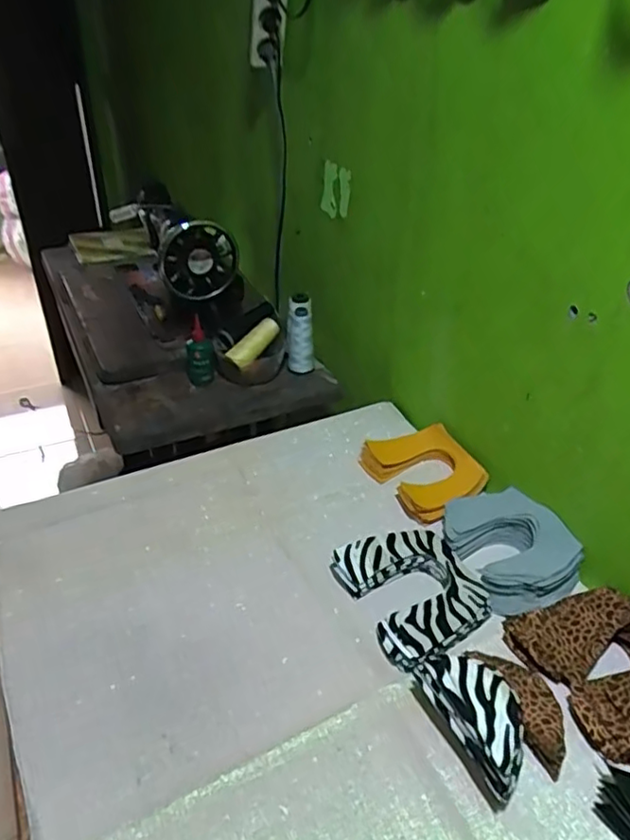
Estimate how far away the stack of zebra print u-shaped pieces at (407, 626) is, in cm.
68.8
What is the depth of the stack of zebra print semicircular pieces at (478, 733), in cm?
55.2
